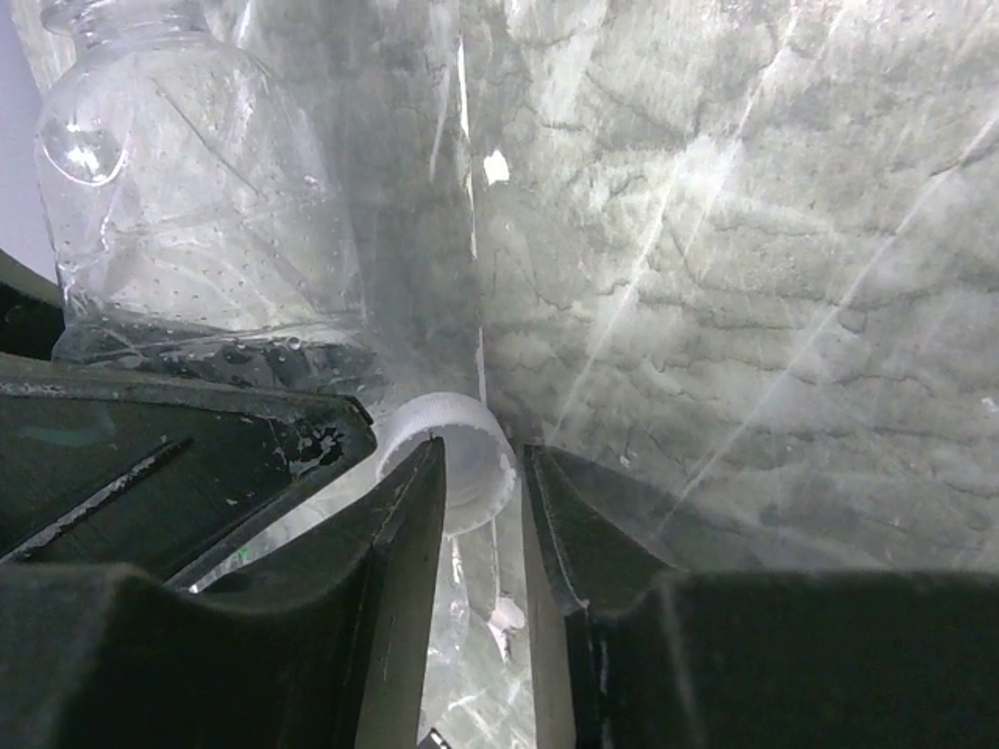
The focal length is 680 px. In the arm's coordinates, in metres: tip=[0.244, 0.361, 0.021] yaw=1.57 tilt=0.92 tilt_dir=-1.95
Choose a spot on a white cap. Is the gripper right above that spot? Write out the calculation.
White cap: at (444, 414)
Going straight down, the gripper lands at: (492, 450)
Gap right in the picture ≈ -0.014 m
Gap up in the picture ≈ 0.003 m
Picture right, in the arm's axes = (cos(yaw), sin(yaw)) = (cos(1.57), sin(1.57)) = (0.001, 1.000)
Picture up, in the arm's axes = (-sin(yaw), cos(yaw)) = (-1.000, 0.001)
Move = gap right × picture right + gap up × picture up = -0.014 × (0.001, 1.000) + 0.003 × (-1.000, 0.001) = (-0.003, -0.014) m
New position = tip + move = (0.244, 0.361) + (-0.003, -0.014) = (0.241, 0.347) m
Distance to move = √((-0.003)² + (-0.014)²) = 0.014 m
Lined up (within 0.02 m)? 0.014 < 0.02, so yes
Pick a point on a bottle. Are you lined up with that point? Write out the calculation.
Bottle: at (191, 195)
Going straight down, the gripper lands at: (492, 450)
Gap right in the picture ≈ -0.034 m
Gap up in the picture ≈ 0.057 m
Picture right, in the arm's axes = (cos(yaw), sin(yaw)) = (cos(1.57), sin(1.57)) = (0.001, 1.000)
Picture up, in the arm's axes = (-sin(yaw), cos(yaw)) = (-1.000, 0.001)
Move = gap right × picture right + gap up × picture up = -0.034 × (0.001, 1.000) + 0.057 × (-1.000, 0.001) = (-0.057, -0.034) m
New position = tip + move = (0.244, 0.361) + (-0.057, -0.034) = (0.187, 0.327) m
Distance to move = √((-0.057)² + (-0.034)²) = 0.066 m
Lined up (within 0.02 m)? 0.066 ≥ 0.02, so no
